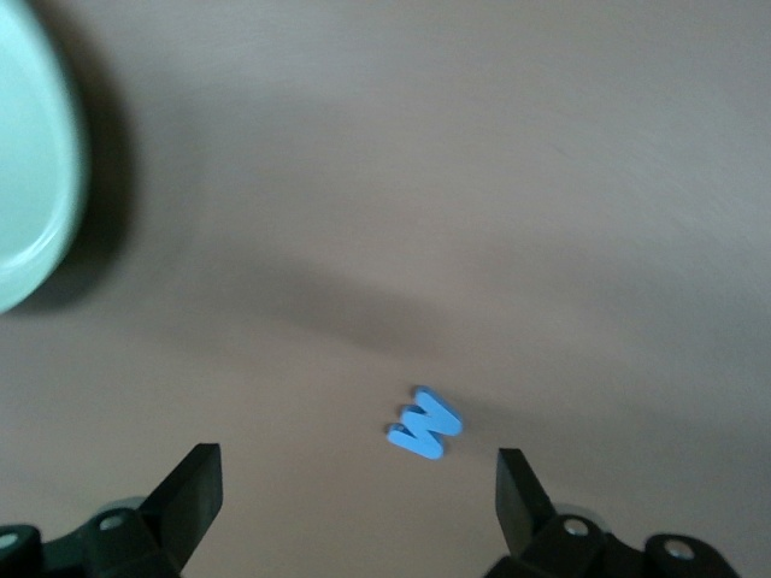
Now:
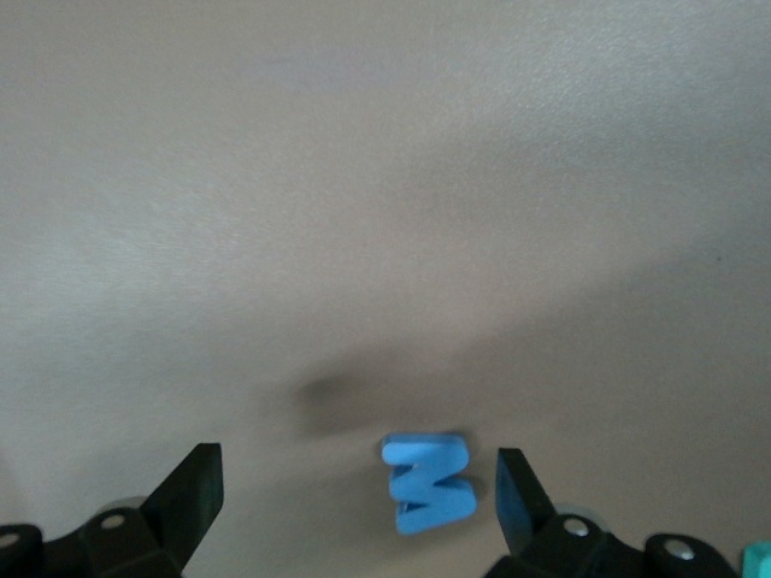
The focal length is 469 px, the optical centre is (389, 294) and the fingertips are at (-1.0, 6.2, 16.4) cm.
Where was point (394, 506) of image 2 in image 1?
[392, 422]
